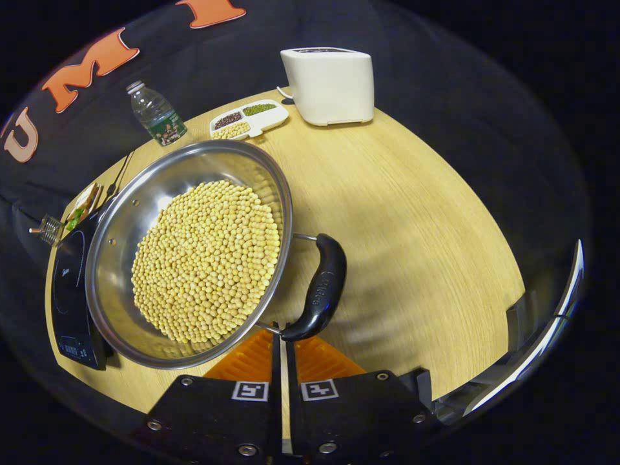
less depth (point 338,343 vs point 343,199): Point 338,343
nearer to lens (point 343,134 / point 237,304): Point 237,304
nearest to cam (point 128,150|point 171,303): Point 171,303
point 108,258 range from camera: 17.3 centimeters
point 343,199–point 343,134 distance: 15.1 centimeters
